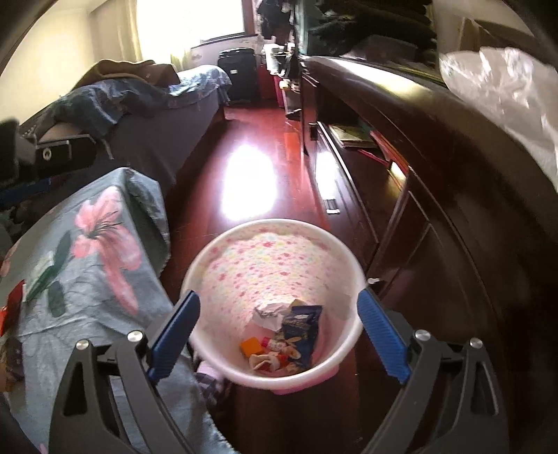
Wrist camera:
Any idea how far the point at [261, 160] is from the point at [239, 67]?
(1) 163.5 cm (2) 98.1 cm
1

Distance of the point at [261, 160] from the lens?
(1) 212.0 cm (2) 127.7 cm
2

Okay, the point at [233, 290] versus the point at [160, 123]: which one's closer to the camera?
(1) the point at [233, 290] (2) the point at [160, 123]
1

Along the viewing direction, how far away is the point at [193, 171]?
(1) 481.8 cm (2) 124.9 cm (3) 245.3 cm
2

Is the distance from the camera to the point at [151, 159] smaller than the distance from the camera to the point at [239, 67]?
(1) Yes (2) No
1

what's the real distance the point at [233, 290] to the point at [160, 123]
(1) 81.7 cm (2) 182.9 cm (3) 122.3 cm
1

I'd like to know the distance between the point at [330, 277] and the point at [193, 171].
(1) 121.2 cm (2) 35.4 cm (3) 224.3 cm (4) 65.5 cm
1

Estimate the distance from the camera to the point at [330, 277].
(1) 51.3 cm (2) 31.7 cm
2

